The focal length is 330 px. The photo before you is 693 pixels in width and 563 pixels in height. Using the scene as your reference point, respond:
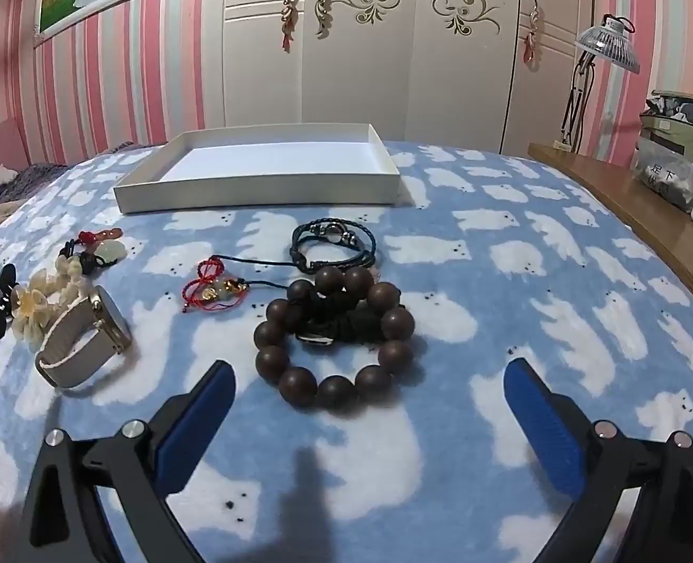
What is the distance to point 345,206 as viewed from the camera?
0.332 meters

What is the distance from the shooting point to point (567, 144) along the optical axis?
36.70 inches

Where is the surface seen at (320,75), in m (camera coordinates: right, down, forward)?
(-0.107, -0.750, 1.021)

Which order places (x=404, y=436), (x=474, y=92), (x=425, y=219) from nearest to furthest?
1. (x=404, y=436)
2. (x=425, y=219)
3. (x=474, y=92)

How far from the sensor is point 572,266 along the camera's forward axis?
0.258 meters

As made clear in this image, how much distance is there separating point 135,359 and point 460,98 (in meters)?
1.283

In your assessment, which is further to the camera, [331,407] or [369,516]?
[331,407]

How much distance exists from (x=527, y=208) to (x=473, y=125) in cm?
96.6

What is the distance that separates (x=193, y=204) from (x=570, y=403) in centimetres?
35.9

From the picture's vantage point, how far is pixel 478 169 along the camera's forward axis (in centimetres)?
43.6

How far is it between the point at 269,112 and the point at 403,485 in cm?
127.2

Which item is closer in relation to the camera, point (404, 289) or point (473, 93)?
point (404, 289)

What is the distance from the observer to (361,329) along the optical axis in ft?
0.610

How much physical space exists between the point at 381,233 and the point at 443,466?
20.8 centimetres

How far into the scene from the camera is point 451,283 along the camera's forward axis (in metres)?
0.238

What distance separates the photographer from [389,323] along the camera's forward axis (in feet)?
0.585

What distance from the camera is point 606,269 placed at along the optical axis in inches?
10.05

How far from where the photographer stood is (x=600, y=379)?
6.27 inches

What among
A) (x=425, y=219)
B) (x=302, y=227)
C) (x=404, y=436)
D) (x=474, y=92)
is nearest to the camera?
(x=404, y=436)

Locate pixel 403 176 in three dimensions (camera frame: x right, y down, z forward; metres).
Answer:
(0.073, -0.136, 0.402)

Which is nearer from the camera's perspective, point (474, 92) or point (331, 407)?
point (331, 407)

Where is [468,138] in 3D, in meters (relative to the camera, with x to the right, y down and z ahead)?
(0.480, -0.570, 1.142)

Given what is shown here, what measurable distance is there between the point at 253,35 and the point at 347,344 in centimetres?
123.3
